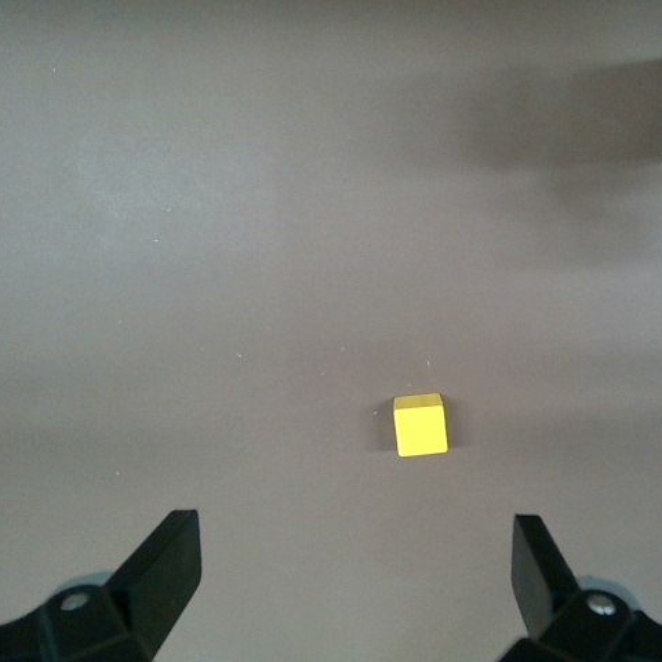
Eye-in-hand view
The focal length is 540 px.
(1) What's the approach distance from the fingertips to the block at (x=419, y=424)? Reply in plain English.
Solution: 35.5 cm forward.
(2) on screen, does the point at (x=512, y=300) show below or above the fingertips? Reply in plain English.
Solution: In the picture, the point at (x=512, y=300) is above the fingertips.
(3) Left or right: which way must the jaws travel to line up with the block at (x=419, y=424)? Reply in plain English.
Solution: Right, no doubt.
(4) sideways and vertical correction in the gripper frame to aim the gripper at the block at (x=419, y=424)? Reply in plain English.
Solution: Move the gripper 3.7 cm right and 7.1 cm down.
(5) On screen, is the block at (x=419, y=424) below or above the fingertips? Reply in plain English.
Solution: The block at (x=419, y=424) appears above the fingertips in the image.
